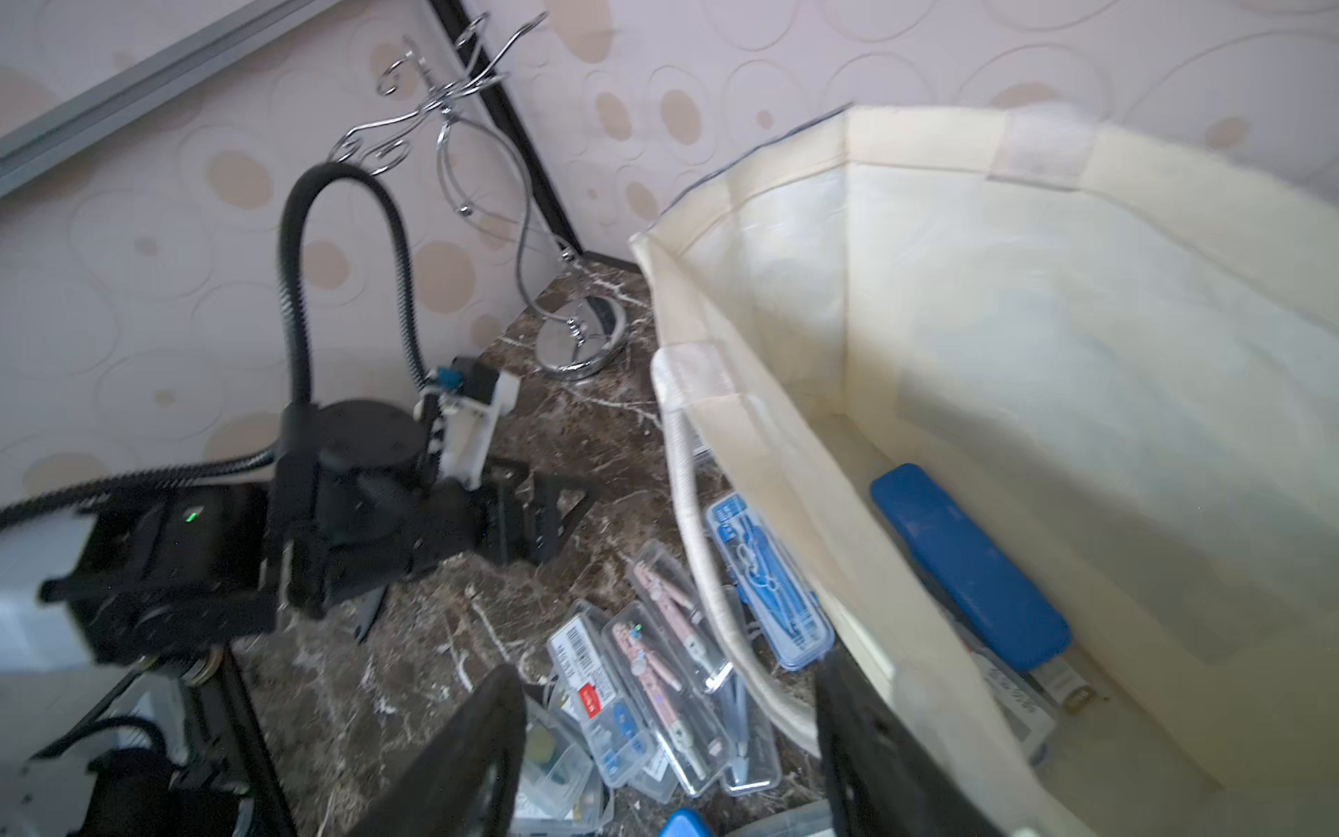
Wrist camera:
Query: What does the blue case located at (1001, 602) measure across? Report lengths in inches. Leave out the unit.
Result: 2
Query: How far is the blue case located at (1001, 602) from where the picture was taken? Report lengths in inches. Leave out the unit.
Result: 13
